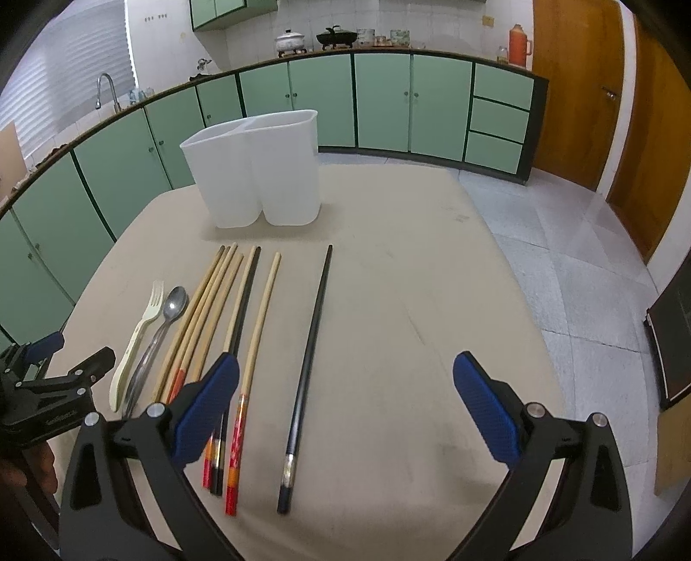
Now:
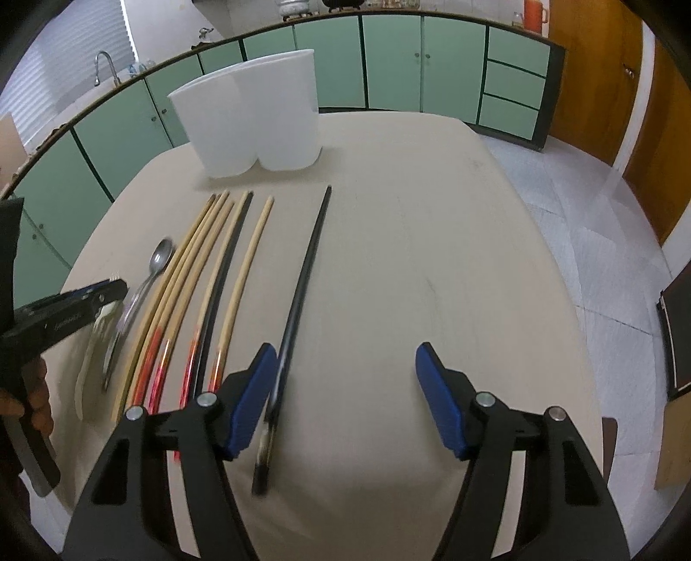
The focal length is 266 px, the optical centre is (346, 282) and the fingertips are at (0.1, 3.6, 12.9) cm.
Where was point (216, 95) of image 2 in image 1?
[227, 151]
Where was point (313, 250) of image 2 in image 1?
[320, 307]
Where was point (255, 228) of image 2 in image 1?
[267, 283]
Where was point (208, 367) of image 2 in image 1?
[233, 409]
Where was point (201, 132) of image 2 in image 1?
[211, 184]
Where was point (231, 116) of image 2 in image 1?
[240, 172]
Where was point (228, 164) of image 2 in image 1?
[235, 216]
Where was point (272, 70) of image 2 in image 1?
[280, 134]
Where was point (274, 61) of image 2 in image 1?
[283, 125]
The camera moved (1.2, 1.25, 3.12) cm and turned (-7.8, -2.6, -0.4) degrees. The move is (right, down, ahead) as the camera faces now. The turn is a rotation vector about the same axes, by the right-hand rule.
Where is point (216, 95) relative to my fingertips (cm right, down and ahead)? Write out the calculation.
In image 1: (227, 151)
Lens distortion: too large to triangulate
Depth ≈ 17.9 cm
Right of the camera ≈ -12.2 cm
Down from the camera ≈ -17.5 cm
From the fingertips = (right, down, depth) − fingertips = (-12.2, -17.5, 17.9) − (0.1, 3.6, 12.9) = (-12.3, -21.1, 5.0) cm
Would closing now pinch that exact spot? no
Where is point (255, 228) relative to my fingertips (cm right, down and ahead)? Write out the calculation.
In image 1: (267, 283)
Lens distortion: too large to triangulate
Depth ≈ 20.5 cm
Right of the camera ≈ -7.4 cm
Down from the camera ≈ -4.4 cm
From the fingertips = (right, down, depth) − fingertips = (-7.4, -4.4, 20.5) − (0.1, 3.6, 12.9) = (-7.5, -8.0, 7.6) cm
Would closing now pinch that exact spot? no
